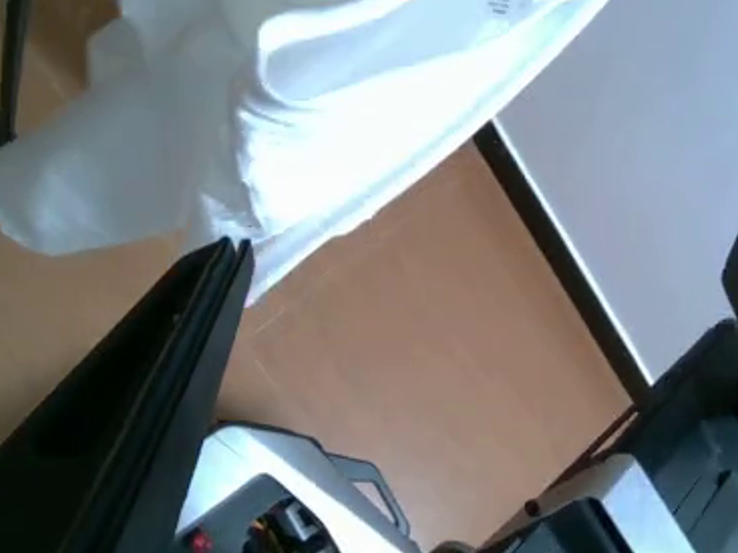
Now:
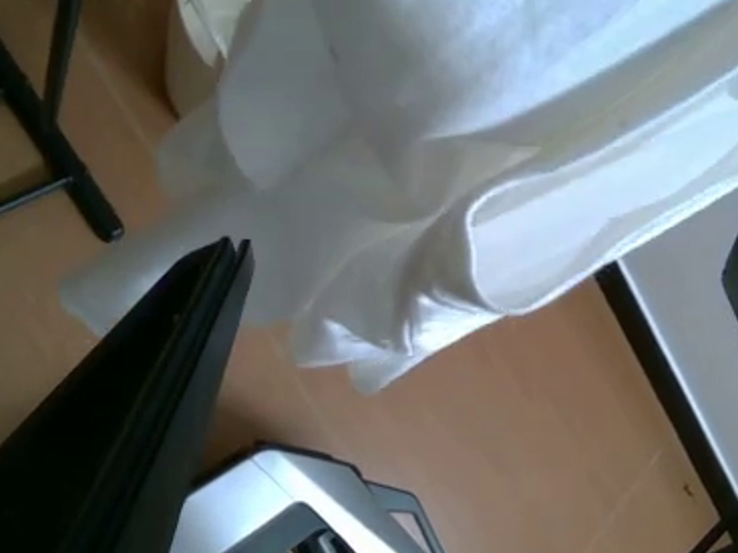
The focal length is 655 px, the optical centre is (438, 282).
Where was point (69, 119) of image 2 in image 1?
[26, 129]
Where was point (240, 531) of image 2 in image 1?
[208, 502]
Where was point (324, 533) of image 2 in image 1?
[291, 504]
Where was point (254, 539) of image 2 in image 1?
[221, 509]
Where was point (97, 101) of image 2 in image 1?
[52, 111]
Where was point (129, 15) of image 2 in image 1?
[79, 28]
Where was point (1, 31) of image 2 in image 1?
out of view
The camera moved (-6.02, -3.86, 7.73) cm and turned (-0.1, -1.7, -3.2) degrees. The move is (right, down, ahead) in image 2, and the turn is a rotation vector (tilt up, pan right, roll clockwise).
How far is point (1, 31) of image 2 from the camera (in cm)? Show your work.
Match in image 1: out of view, so can't triangulate
Estimated depth ≈ 106.9 cm
